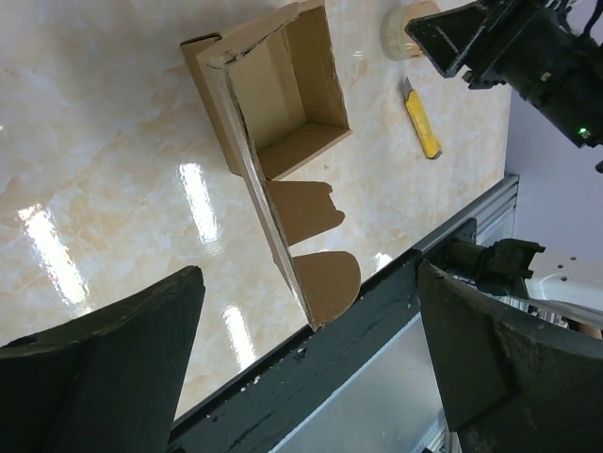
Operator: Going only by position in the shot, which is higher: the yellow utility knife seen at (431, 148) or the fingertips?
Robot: the yellow utility knife seen at (431, 148)
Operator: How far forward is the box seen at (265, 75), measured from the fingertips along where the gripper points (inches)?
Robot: 9.3
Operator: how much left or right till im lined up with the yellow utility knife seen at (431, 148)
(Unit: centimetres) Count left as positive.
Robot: -17.8
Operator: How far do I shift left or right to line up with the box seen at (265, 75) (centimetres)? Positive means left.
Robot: 4.0
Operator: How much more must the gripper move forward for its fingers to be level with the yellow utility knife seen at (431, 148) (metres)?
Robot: 0.351
